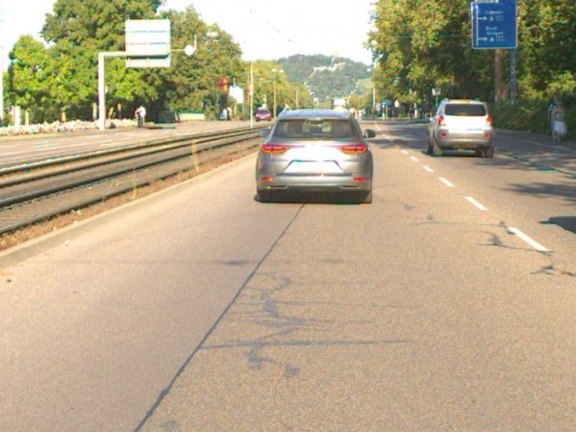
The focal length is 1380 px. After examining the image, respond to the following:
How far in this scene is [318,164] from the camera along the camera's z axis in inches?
808

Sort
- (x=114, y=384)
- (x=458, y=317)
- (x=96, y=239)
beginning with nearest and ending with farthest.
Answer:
(x=114, y=384)
(x=458, y=317)
(x=96, y=239)

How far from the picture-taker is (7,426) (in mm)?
6596

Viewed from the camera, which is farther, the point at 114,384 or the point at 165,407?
the point at 114,384

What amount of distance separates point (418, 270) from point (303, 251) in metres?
1.88

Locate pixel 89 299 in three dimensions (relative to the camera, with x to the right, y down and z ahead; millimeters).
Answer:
(-1568, 619, 11014)

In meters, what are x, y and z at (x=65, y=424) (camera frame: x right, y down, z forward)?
(-1.07, 0.95, 6.72)

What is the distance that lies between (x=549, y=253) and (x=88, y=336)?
722cm

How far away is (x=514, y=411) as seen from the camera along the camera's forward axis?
6.97 m

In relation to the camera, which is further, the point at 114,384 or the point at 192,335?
the point at 192,335

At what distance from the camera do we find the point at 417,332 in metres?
9.48

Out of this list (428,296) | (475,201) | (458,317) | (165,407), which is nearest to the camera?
(165,407)

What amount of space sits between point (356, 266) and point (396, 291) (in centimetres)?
181

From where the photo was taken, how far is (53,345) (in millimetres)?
8793

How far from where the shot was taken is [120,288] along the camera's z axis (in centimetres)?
1166

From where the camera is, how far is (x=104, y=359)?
27.7 feet

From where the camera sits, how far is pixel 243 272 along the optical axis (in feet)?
42.1

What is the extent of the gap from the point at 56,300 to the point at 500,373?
406 cm

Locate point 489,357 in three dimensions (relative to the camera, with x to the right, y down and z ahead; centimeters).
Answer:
(124, 82, 852)

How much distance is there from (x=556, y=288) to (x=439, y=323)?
2477 millimetres

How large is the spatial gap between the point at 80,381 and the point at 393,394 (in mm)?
1729

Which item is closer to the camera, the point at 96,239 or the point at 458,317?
the point at 458,317

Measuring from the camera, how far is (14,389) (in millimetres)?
7502
